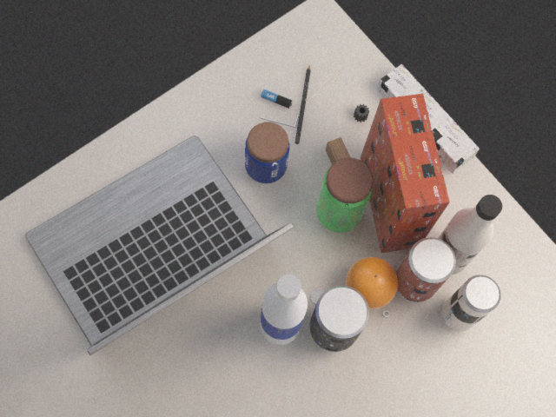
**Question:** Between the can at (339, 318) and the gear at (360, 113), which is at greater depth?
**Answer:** The gear.

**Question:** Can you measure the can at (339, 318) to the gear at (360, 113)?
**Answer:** Around 1.2 feet.

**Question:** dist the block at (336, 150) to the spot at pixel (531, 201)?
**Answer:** Around 3.9 feet.

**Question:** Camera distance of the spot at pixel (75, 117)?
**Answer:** Around 7.9 feet.

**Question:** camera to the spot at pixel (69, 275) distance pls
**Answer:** Around 4.2 feet.

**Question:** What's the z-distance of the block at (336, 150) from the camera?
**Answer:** Around 4.4 feet.

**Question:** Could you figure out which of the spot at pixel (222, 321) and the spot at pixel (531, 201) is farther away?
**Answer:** The spot at pixel (531, 201).

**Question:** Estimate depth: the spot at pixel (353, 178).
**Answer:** Around 4.0 feet.

